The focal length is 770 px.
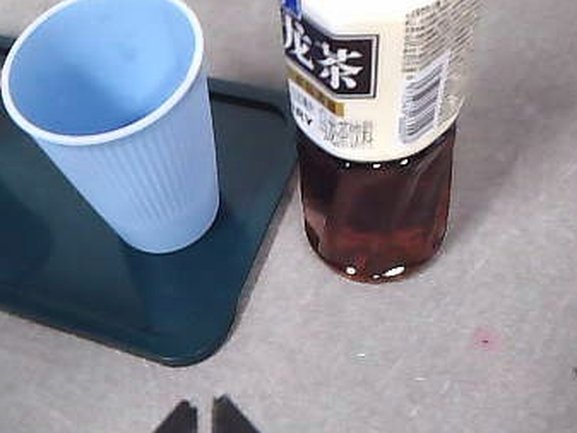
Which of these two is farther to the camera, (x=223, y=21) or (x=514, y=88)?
(x=223, y=21)

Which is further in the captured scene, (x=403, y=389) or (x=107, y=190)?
(x=403, y=389)

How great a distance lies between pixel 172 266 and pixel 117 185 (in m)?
0.073

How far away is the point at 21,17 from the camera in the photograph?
1.564 ft

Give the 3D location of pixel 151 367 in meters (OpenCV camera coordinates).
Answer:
(-0.063, 0.070, 0.350)

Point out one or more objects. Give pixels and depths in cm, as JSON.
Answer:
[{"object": "dark bottle", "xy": [380, 53], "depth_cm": 23.5}]

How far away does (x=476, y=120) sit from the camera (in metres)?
0.405

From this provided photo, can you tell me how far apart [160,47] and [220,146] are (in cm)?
8.4

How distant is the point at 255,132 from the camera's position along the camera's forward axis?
0.412 m

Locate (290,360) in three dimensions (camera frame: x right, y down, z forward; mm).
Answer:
(1, 65, 347)

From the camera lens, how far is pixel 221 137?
41.2 centimetres

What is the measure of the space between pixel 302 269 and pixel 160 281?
0.069 m

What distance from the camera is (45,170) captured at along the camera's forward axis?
16.17 inches

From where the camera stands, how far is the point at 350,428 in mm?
329

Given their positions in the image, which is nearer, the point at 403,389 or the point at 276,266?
the point at 403,389

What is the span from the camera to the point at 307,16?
23.2cm

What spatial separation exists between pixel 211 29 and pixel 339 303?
19.1cm

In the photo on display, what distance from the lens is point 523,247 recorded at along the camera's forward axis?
0.367m
